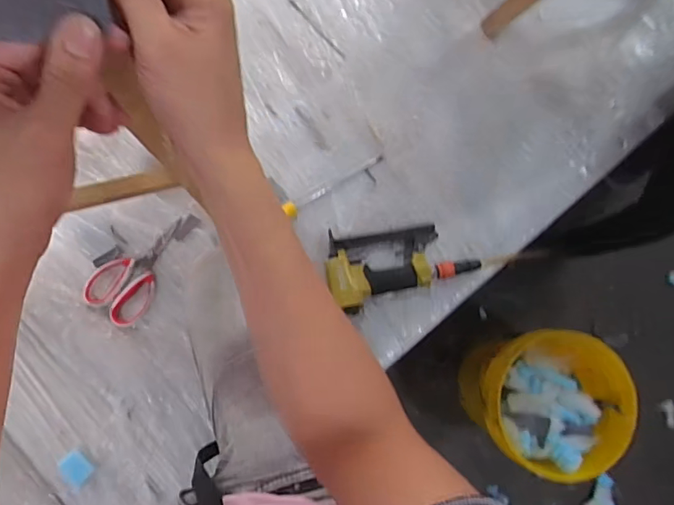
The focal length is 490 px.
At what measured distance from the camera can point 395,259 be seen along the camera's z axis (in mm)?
804

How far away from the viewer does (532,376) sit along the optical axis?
114.8cm

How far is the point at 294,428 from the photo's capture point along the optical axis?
349 millimetres

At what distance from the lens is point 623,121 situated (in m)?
0.899

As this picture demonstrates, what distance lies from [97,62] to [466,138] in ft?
2.328

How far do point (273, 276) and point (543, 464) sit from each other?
3.406ft

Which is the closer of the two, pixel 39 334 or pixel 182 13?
pixel 182 13

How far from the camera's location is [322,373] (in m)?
0.336

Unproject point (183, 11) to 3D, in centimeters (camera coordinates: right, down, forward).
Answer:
(-8.1, -12.8, 26.5)

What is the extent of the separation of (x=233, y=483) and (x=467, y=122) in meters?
0.681

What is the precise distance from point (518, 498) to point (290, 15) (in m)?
1.339

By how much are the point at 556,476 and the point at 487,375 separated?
27.3 centimetres

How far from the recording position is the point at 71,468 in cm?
72.1

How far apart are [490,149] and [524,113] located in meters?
0.086

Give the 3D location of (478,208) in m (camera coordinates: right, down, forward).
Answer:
(0.245, -0.075, 0.844)

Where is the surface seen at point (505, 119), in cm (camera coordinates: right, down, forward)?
(29.3, -23.0, 85.3)

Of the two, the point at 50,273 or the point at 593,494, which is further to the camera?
the point at 593,494

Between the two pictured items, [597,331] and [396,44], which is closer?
[396,44]

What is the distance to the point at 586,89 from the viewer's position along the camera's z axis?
0.884m

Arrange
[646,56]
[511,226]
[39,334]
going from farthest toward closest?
[646,56] → [511,226] → [39,334]

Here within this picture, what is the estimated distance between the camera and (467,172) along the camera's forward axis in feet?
2.778

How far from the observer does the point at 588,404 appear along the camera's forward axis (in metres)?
1.110

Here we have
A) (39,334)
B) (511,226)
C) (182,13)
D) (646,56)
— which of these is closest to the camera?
(182,13)
